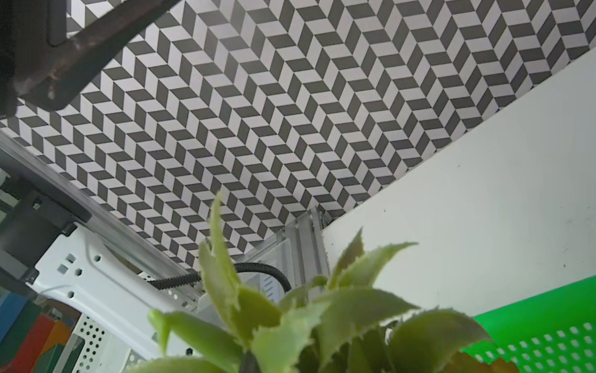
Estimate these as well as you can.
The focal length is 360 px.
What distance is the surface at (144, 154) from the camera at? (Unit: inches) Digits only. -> 21.0
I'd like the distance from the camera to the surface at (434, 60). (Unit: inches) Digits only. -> 19.6
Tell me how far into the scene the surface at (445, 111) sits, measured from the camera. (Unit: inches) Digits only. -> 21.2
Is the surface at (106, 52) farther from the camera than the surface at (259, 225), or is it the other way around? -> surface at (259, 225)
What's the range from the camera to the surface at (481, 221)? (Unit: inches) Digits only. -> 17.0
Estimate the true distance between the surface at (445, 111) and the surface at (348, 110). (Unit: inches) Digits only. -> 5.2
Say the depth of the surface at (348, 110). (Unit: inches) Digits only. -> 20.7
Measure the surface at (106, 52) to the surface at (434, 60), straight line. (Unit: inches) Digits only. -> 18.4
